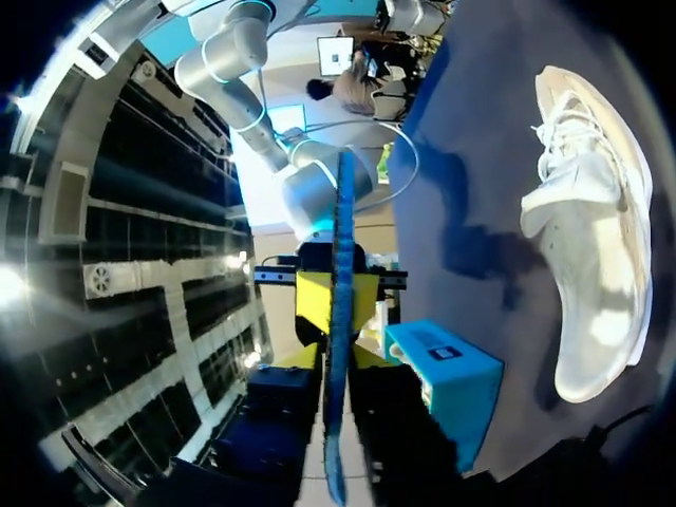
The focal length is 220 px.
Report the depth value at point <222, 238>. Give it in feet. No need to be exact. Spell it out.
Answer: Seventeen feet.
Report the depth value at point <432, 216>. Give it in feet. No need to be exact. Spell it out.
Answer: Two feet.
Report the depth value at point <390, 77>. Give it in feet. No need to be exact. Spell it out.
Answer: Five feet.
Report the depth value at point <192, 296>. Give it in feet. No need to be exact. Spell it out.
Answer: Thirteen feet.
